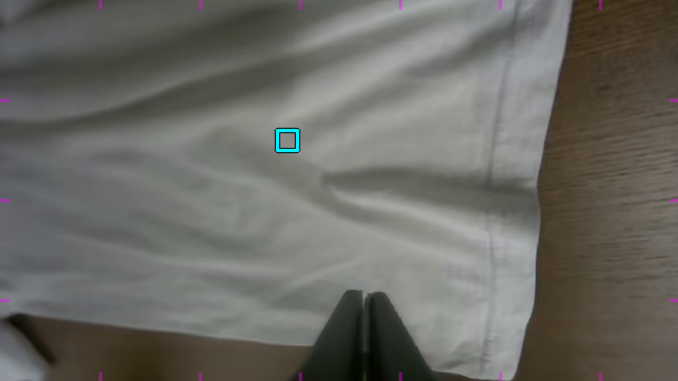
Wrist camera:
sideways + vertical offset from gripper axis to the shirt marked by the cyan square 3.8 cm left and 1.0 cm up in the gripper frame.
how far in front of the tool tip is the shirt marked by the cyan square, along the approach Roughly 10.1 cm.
